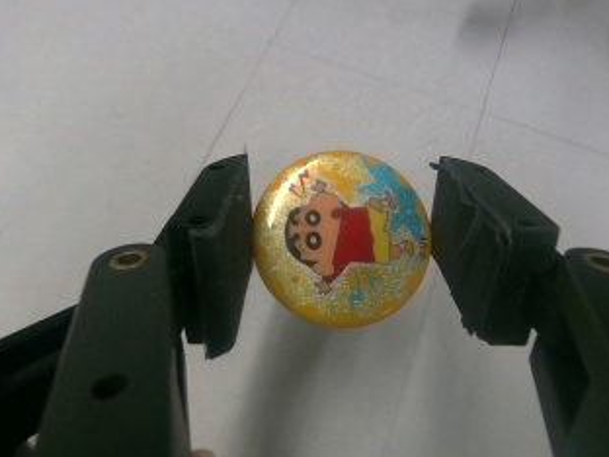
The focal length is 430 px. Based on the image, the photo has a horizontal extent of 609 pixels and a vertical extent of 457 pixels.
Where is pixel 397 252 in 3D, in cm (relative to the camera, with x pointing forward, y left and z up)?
(9.1, -2.0, -0.5)

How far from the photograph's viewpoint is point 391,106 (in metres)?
0.168

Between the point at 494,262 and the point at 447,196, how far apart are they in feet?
0.079

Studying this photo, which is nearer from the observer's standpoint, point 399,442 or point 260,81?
point 399,442

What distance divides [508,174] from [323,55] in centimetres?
8.9

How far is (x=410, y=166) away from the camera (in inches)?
6.22

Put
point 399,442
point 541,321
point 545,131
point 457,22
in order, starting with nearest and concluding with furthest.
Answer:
1. point 541,321
2. point 399,442
3. point 545,131
4. point 457,22

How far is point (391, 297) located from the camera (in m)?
0.089

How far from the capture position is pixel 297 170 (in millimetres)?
96

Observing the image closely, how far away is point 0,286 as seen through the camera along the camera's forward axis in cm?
14.0

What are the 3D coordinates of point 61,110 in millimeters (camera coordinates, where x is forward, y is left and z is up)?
(165, 94, 46)

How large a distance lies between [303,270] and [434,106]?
11.1 cm

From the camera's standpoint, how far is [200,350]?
0.437ft

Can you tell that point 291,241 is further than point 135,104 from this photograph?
No

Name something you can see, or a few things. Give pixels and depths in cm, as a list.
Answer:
- round gold glitter badge [342, 237]: 9.1 cm

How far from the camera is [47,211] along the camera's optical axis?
150mm

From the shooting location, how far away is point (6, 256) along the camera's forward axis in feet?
0.472

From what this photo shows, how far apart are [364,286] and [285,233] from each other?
0.79 inches
